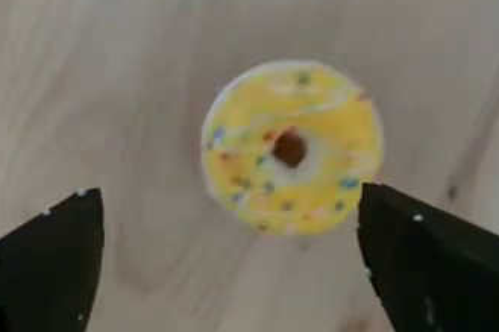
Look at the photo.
(1) How much do the fingers need to go left or right to get in line with the yellow sprinkled donut at column 293, row 129?
Solution: 2.0 cm to the right
(2) Need depth of the yellow sprinkled donut at column 293, row 129 from the camera.
Solution: 13.1 cm
